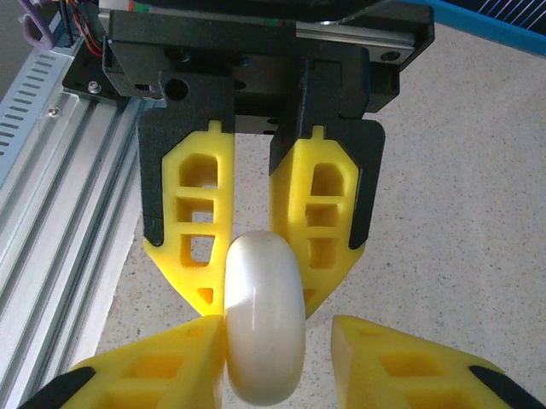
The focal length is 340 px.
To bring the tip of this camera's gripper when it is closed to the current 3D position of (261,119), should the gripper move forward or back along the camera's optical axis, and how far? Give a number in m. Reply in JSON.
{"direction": "forward", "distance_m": 0.038}

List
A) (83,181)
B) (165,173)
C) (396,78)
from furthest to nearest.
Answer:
1. (83,181)
2. (396,78)
3. (165,173)

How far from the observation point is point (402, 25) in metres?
0.10

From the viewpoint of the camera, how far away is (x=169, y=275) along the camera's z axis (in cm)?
9.8

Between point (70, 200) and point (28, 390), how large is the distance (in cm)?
16.8

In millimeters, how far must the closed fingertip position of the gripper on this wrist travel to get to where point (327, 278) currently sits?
23

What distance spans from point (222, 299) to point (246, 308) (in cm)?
2.2

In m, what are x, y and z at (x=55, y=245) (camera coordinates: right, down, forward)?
(-0.208, 0.036, 0.313)

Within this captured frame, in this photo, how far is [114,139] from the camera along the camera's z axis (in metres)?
0.37

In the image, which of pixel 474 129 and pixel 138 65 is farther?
pixel 474 129

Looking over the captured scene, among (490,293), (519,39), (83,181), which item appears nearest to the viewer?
(83,181)

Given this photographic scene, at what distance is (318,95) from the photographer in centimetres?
9.2

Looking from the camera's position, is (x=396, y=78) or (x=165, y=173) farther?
(x=396, y=78)

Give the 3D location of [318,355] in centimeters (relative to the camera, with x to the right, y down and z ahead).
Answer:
(4.4, 14.6, 32.9)

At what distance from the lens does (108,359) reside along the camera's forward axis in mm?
67

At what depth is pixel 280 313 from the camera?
0.263ft

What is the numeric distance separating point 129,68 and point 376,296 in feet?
1.11

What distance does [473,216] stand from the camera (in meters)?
0.44

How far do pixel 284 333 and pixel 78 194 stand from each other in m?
0.33

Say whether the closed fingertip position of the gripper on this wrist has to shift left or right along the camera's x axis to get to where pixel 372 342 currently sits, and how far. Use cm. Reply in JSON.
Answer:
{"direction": "right", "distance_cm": 2.0}

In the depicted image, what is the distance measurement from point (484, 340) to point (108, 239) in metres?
0.42

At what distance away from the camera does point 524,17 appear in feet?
2.11

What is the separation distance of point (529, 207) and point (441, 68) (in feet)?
0.83

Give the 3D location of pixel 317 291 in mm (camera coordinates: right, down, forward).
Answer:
(14, 27, 106)

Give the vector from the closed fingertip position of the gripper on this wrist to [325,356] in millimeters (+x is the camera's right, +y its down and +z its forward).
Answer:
(49, 113, 237)

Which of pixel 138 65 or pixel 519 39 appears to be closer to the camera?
pixel 138 65

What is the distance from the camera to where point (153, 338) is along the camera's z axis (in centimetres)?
7.5
